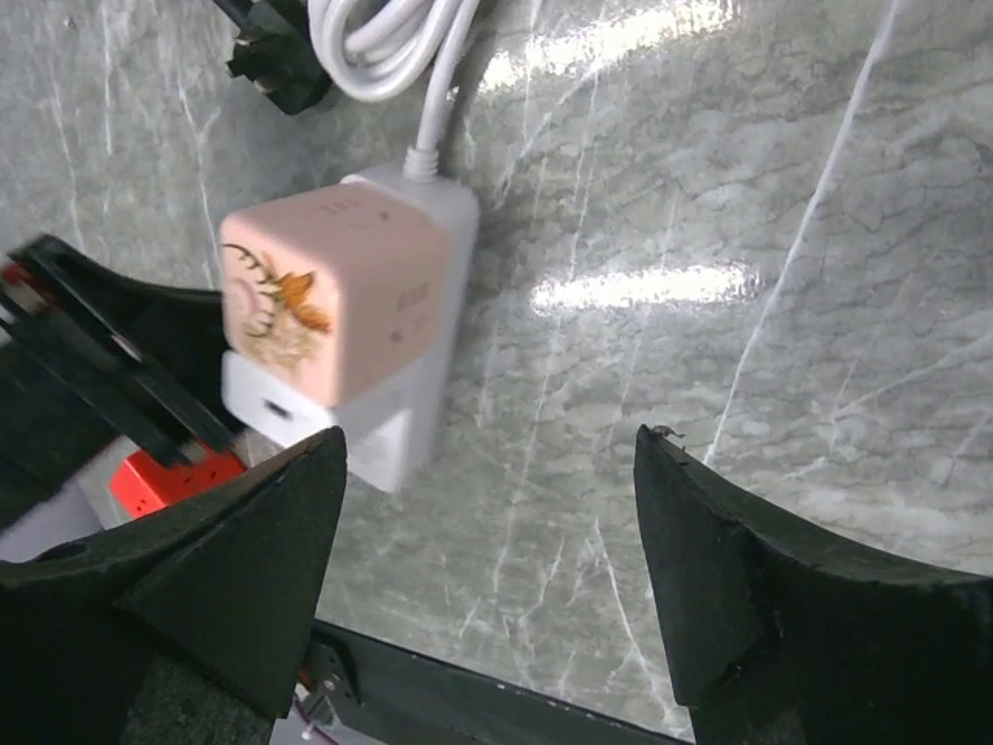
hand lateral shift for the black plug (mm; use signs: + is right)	-89
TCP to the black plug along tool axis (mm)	167
